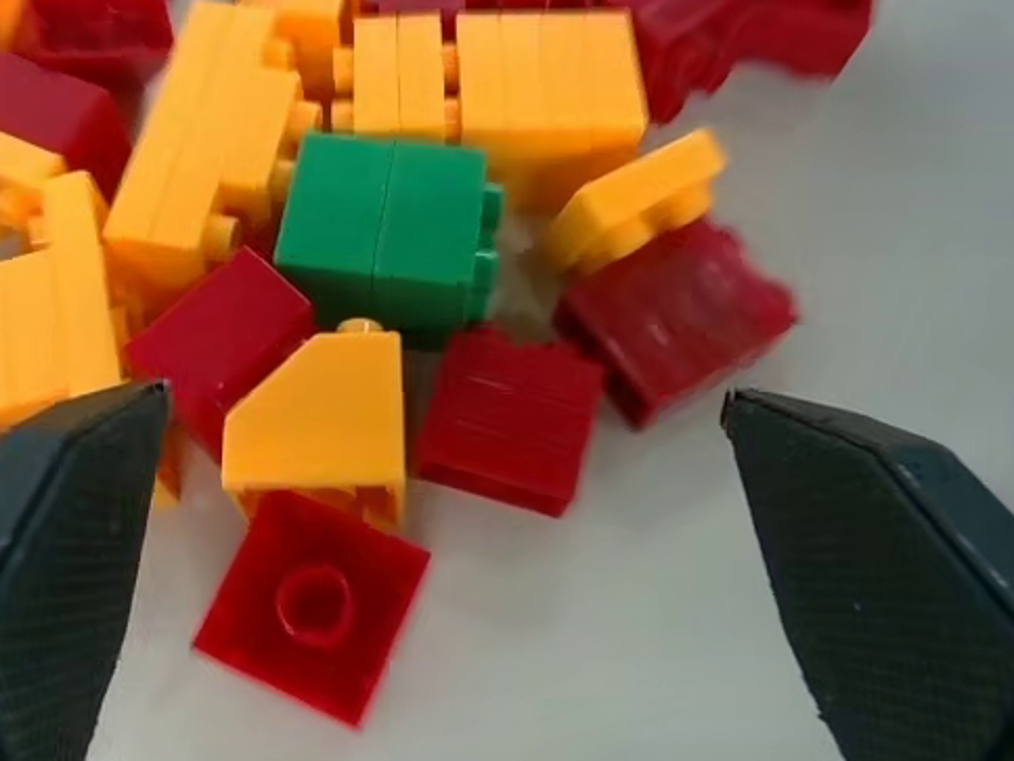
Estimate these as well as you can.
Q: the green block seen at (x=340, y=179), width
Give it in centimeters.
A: roughly 1.7 cm
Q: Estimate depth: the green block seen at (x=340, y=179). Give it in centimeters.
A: roughly 15.1 cm
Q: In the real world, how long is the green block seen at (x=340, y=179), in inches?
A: roughly 1.4 in
